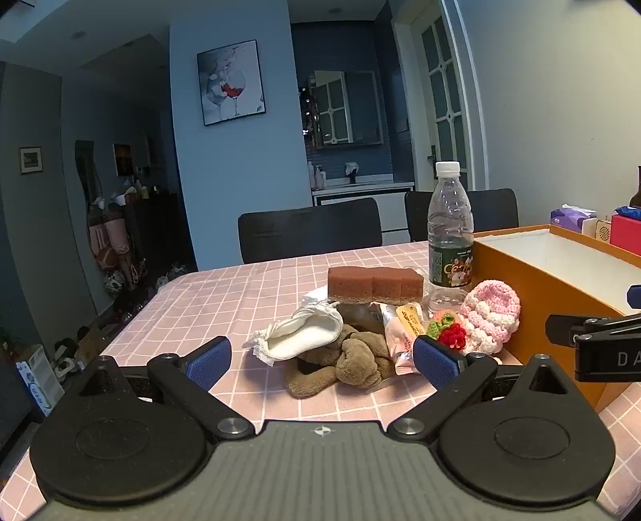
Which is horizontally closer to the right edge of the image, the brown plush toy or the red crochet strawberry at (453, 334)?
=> the red crochet strawberry
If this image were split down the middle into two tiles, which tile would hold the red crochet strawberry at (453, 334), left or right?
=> right
